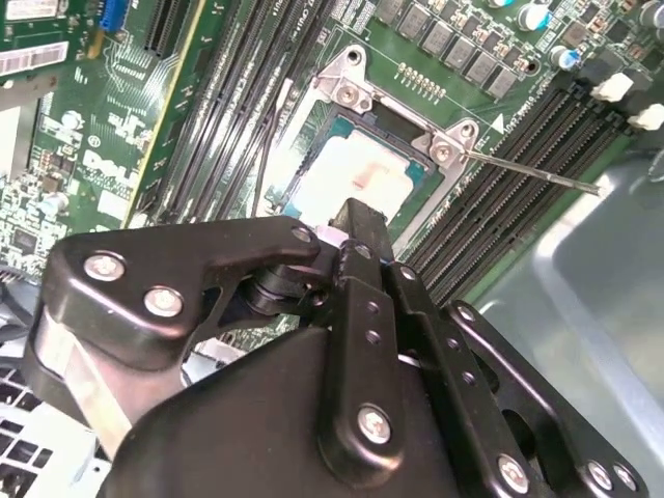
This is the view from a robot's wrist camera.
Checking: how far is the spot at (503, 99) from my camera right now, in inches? 6.6 inches.
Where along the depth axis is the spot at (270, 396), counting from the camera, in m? 0.065 meters.
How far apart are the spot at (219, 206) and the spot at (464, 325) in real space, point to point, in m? 0.129 meters.
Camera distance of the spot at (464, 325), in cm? 11.3 centimeters.
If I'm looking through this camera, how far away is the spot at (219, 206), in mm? 196 millimeters.
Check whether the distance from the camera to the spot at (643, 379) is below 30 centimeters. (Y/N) Y.
